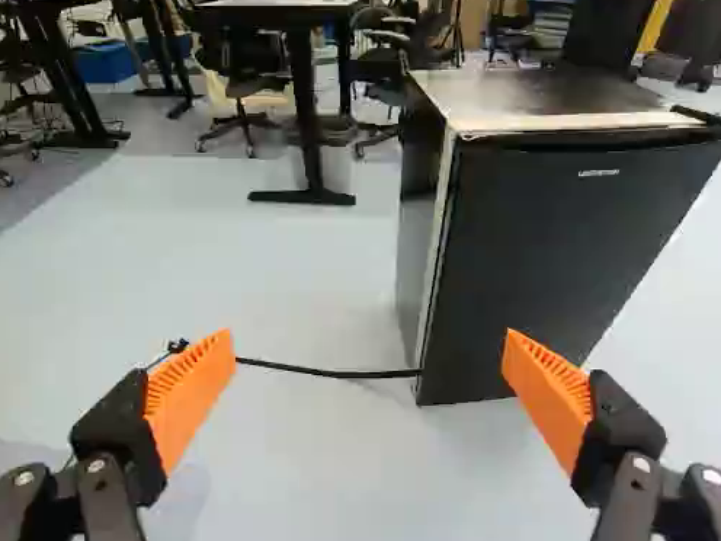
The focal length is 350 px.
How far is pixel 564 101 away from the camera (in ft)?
1.966

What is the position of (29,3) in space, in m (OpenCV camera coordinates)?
(-1.655, -1.335, 1.680)

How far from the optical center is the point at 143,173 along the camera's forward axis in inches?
82.27

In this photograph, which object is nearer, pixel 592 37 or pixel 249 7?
pixel 249 7

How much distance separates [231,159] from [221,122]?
0.569 metres

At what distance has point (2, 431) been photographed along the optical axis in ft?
3.157

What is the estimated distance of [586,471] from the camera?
11.4cm

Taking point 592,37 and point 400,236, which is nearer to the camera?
point 400,236

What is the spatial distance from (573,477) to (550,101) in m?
0.666

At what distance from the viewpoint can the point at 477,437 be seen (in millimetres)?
910

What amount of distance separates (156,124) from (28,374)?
226.3cm

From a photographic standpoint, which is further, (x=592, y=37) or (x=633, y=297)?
(x=592, y=37)

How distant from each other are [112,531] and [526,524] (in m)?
0.952

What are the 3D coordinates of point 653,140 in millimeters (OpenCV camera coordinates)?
(465, -206, 522)

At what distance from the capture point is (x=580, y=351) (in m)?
0.871

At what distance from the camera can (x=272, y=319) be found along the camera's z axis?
1225 millimetres

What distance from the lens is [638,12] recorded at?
3.017 meters
